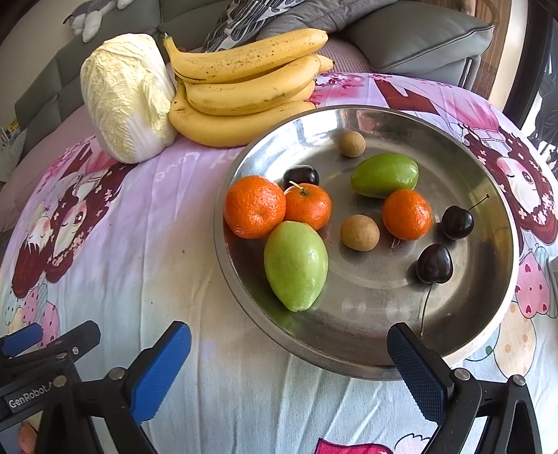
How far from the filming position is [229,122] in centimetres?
23.8

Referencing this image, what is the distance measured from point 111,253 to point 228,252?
15.2 centimetres

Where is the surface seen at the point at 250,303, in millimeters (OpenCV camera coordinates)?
(-16, 41, 123)

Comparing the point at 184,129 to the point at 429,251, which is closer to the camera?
the point at 429,251

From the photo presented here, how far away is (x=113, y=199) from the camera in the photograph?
0.810ft

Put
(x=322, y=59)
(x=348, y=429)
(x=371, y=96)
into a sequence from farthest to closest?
(x=371, y=96) > (x=322, y=59) > (x=348, y=429)

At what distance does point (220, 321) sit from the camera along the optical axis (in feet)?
0.483

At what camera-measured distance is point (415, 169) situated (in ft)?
0.523

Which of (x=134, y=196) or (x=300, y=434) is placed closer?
(x=300, y=434)

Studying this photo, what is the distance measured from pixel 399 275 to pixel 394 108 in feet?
0.776

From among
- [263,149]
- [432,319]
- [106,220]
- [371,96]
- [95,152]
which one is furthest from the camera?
[95,152]

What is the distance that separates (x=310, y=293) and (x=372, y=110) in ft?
0.627

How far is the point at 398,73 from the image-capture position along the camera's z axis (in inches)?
13.60

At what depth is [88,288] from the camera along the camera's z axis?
0.180 meters

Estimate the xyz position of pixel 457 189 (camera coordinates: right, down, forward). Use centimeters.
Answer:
(16.5, -4.0, 17.3)

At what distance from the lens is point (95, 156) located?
330 mm

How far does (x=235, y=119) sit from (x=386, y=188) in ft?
0.564

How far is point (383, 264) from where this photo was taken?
156mm

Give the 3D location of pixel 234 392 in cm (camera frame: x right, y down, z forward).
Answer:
(-2.9, 10.1, 11.8)

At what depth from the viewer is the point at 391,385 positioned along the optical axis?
10.7cm

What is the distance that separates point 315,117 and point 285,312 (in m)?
0.179

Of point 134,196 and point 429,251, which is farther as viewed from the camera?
point 134,196

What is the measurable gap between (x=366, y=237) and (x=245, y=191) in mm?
83
